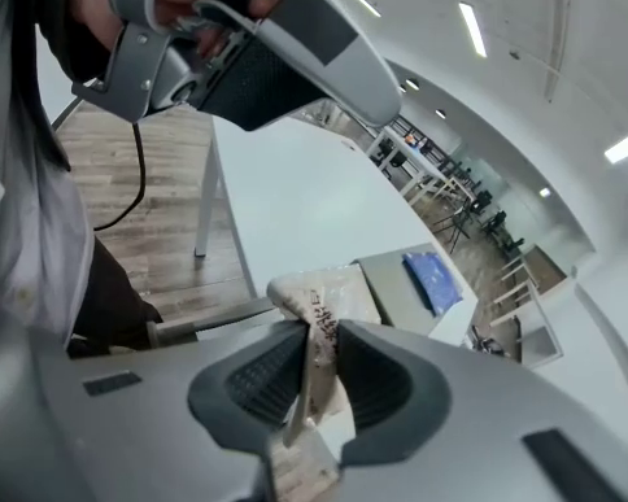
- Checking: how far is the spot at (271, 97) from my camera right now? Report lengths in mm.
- approx. 96 mm
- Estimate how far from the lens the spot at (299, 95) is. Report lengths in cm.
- approx. 9.3 cm
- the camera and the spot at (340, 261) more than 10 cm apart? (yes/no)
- yes
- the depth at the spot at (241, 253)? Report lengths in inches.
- approx. 9.1 in
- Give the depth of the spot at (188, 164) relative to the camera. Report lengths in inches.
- approx. 47.6 in
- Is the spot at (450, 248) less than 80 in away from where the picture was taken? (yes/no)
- no
